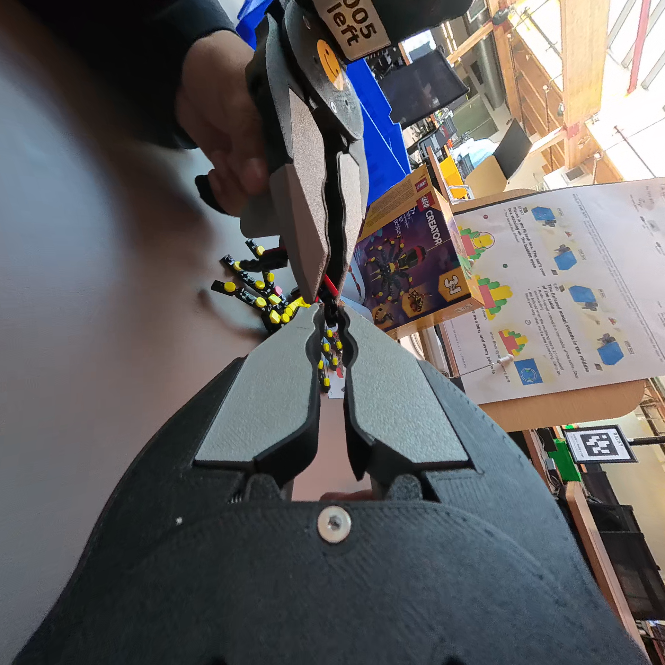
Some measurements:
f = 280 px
(1) Please tell me the depth of the lego box located at column 414, row 266 as seen from the camera. (in centimetres) Return JSON.
Solution: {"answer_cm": 34.6}
(2) The poster board located at column 561, row 288 is how far from the camera (centimetres)? Return JSON.
Solution: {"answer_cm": 37.4}
(3) How far is it from the lego box located at column 414, row 266 over to the poster board located at column 561, row 288 (centimetres)? Return JSON.
Solution: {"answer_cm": 20.9}
(4) Check the photo: how much farther is the point at column 250, row 42 than the point at column 91, row 407 (centimetres)? Return JSON.
Solution: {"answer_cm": 16.8}
(5) Tell me if the point at column 56, row 355 is nearer to the camera than 5.5 centimeters. Return JSON.
Solution: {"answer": false}
